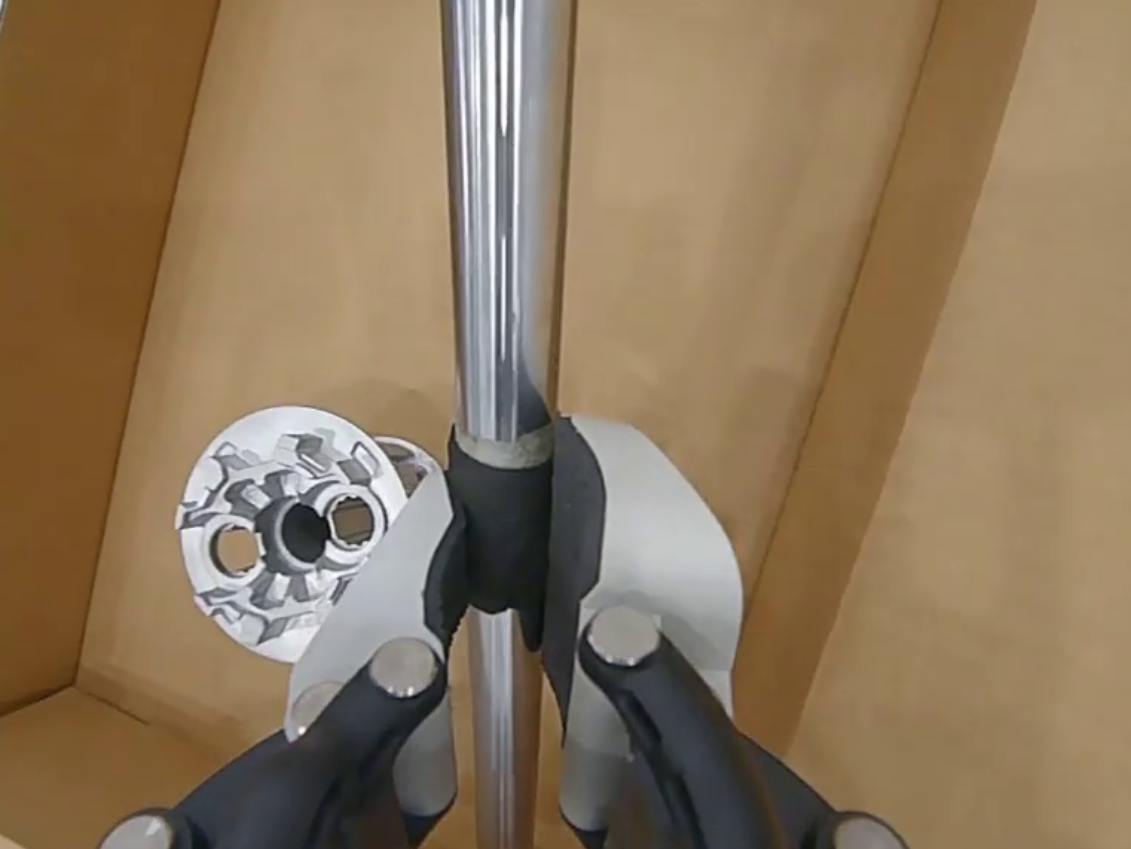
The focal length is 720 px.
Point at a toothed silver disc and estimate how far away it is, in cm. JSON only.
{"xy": [286, 531], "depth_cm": 15.8}
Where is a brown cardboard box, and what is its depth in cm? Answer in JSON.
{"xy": [26, 249], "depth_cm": 17.5}
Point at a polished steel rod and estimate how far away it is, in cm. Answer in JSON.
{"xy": [506, 28], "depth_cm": 7.7}
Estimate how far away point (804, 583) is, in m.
0.15
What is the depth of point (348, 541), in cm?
16.2
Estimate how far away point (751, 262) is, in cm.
18.3
